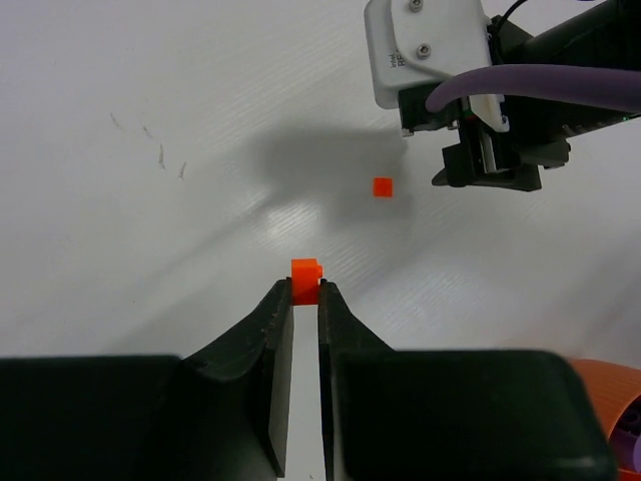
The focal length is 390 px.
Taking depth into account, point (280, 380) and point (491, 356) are 8.2 centimeters apart.
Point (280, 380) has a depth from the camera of 10.6 centimeters.
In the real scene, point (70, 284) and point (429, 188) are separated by 29.1 centimeters, point to point.
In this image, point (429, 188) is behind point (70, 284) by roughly 8.2 centimeters.
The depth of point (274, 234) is 31.0 centimeters.
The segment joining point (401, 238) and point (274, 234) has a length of 11.0 centimeters.
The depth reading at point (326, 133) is 32.4 centimeters.
